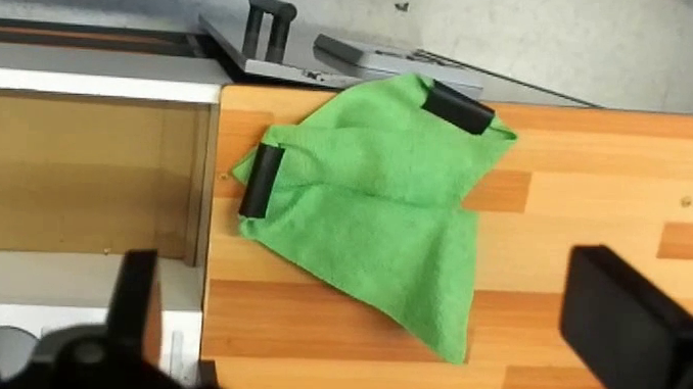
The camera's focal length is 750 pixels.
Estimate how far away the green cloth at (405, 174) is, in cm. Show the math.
Physical size ≈ 15.6 cm
Edge pixels: (334, 288), (457, 91)
Size in the image = √((457 - 334)² + (288 - 91)²) = 232 px
Depth = focal length · physical size / size in the image = 750 · 15.6 / 232 = 50.4 cm
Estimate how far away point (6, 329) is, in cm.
53.0
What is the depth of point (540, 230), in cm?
54.2
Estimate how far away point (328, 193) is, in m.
0.50
